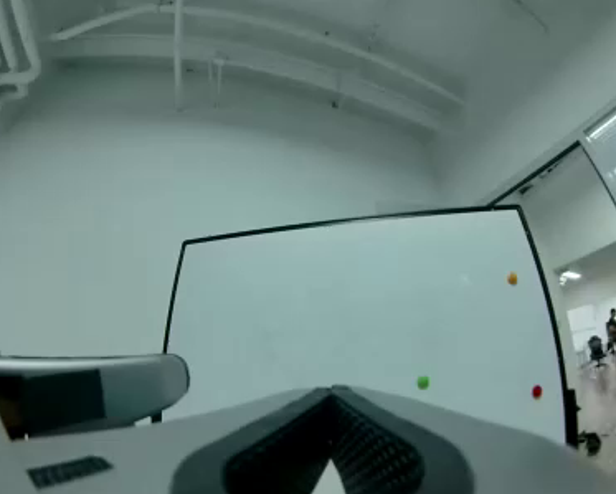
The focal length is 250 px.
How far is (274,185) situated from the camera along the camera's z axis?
1.57 meters

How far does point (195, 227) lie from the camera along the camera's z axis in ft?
4.25

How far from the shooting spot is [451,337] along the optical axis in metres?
0.53

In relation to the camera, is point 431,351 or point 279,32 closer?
point 431,351

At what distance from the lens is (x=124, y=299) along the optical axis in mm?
1036

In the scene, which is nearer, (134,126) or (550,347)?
(550,347)

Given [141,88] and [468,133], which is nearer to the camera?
[141,88]

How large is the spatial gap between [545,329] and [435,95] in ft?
7.52

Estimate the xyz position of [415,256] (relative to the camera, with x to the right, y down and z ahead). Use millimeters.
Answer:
(295, 26, 645)

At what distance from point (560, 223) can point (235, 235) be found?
400.6 cm

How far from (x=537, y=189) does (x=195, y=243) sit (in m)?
4.32

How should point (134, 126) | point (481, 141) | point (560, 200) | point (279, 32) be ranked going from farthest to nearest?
point (560, 200) → point (481, 141) → point (279, 32) → point (134, 126)

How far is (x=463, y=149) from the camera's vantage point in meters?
1.94

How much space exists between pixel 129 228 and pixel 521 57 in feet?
9.51

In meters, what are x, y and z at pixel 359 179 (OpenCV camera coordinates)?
(0.388, -0.525, 1.857)

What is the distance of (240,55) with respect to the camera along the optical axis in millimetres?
1473

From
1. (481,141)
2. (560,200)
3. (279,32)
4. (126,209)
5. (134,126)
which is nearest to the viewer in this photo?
(126,209)

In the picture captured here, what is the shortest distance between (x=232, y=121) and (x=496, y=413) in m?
2.03

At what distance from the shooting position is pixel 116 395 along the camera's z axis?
0.07m

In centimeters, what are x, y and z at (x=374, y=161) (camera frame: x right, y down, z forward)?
(55.0, -73.5, 200.9)

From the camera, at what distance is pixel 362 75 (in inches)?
74.37

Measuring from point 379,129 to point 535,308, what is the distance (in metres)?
2.17

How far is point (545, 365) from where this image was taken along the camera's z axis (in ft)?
1.39
